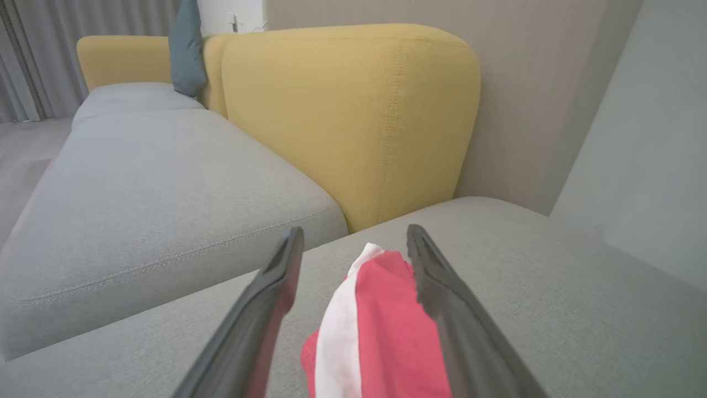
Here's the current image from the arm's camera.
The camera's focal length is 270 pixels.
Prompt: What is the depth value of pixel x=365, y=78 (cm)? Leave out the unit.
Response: 49.8

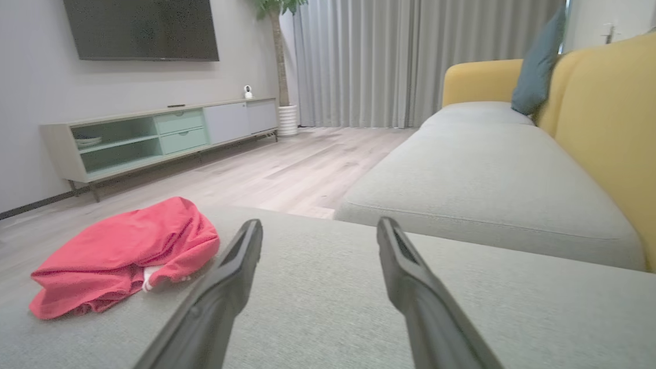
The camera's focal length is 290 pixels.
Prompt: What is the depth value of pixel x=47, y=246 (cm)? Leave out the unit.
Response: 122.4

